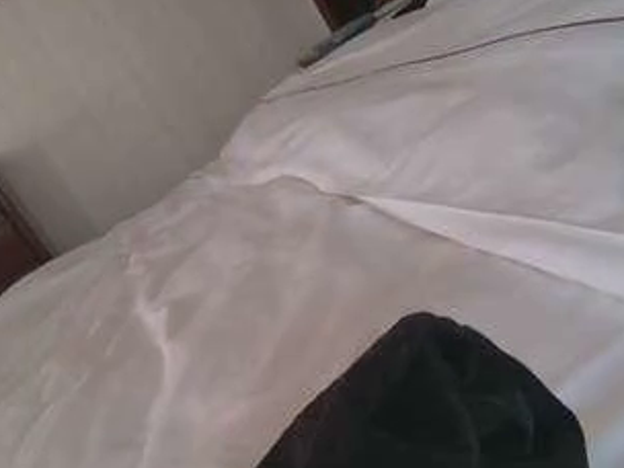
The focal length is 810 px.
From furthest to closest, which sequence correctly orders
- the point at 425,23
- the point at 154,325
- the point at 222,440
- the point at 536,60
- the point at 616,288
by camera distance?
1. the point at 425,23
2. the point at 154,325
3. the point at 536,60
4. the point at 222,440
5. the point at 616,288

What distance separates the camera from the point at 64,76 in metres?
3.371

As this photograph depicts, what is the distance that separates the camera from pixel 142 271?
107.5 cm

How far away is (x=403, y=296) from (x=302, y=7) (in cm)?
326.6

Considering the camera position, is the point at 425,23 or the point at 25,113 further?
the point at 25,113

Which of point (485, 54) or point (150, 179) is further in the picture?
point (150, 179)

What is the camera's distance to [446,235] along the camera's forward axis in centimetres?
59.0

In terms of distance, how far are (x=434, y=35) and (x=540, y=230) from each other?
532 mm

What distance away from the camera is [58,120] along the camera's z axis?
3382mm

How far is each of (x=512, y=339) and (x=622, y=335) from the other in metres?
0.059

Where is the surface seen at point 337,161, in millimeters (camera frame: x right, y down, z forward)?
(25, -71, 822)

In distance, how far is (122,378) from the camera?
0.708 metres

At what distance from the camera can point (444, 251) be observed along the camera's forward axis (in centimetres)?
57.8

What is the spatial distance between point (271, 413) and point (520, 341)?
0.505ft

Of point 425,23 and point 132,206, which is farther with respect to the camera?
point 132,206

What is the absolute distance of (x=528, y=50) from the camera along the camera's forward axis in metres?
0.653

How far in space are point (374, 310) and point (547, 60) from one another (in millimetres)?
234

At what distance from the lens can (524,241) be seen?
47.0 cm

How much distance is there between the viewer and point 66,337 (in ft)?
3.208

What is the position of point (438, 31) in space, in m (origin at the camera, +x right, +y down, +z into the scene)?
(0.141, -0.225, 0.939)

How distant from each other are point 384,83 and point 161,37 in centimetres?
274.8

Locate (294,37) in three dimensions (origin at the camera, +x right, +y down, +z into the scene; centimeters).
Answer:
(-8.0, -85.3, 363.0)

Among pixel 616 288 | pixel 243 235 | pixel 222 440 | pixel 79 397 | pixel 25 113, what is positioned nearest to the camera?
pixel 616 288
